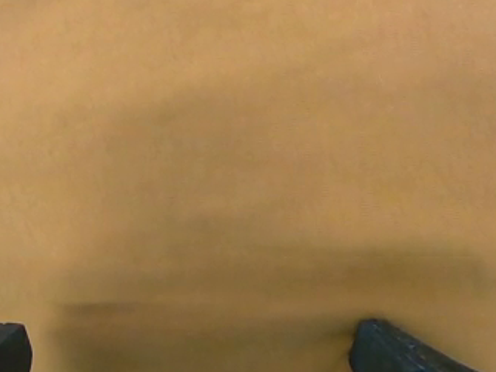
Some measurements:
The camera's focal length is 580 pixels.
- the cloth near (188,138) axial distance ahead of gripper: 1.7 inches
